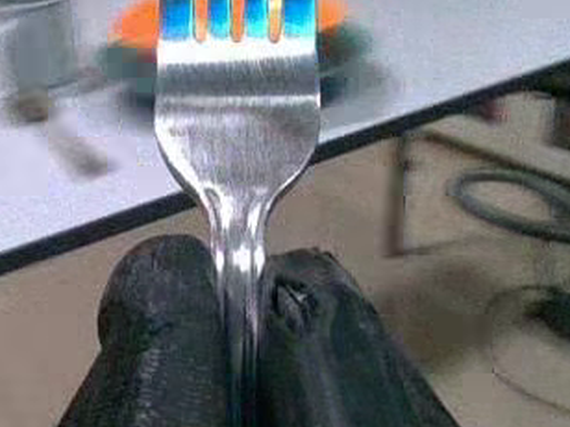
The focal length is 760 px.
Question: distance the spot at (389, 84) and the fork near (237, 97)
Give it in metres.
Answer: 0.498

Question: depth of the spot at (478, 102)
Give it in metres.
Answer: 0.597

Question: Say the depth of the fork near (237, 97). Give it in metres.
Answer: 0.121

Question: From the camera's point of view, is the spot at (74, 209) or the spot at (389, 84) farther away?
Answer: spot at (389, 84)

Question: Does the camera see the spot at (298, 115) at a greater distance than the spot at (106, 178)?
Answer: no

